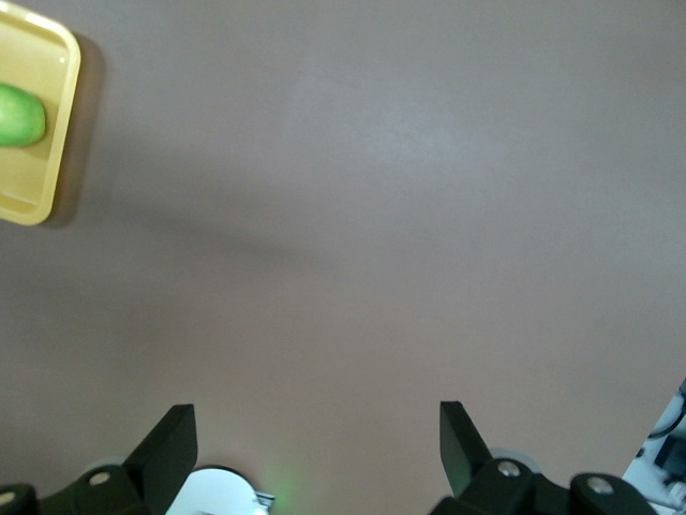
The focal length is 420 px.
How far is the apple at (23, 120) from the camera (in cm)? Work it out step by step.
Real span ~ 6.7 cm
Endpoints: (23, 90), (23, 146)
Span in pixels = 146 - 90 = 56 px
Depth = focal length * real span / span in pixels = 420 * 6.7 / 56 = 50.2 cm
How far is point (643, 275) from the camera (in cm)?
64.5
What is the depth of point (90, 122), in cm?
55.7
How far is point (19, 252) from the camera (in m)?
0.60
